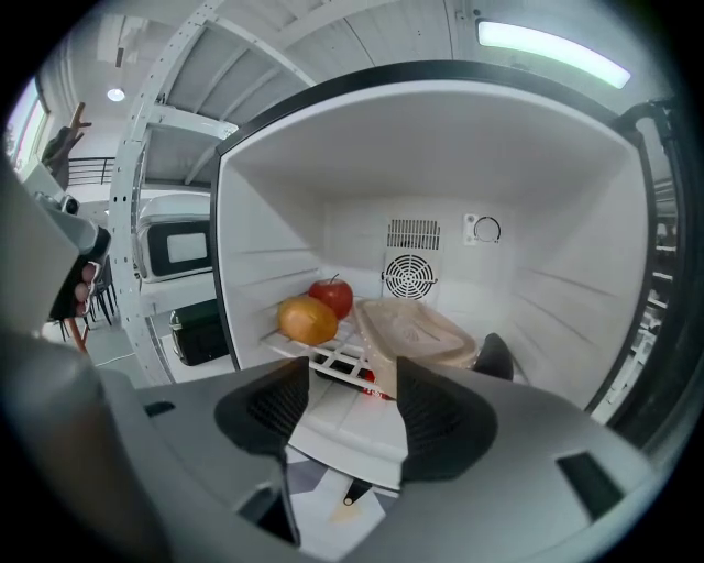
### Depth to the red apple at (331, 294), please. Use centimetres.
26.7 centimetres.

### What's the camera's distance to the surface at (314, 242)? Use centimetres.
29.9 centimetres.

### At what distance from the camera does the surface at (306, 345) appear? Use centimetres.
21.2 centimetres.

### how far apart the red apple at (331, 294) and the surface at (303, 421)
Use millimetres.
243 millimetres.

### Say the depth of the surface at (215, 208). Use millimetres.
146 millimetres.

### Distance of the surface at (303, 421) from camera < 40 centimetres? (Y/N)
Y.

